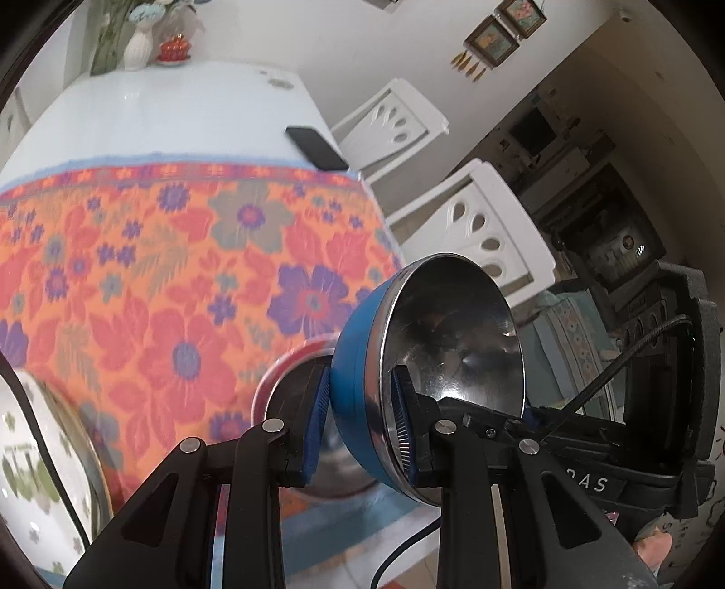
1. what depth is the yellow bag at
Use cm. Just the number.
Not in frame
2. Depth estimate for the white table @ (158, 113), please. Use cm. Just the number.
33.7
3. I want to know how far the black phone is from the camera. Use cm. Just the number.
48.9
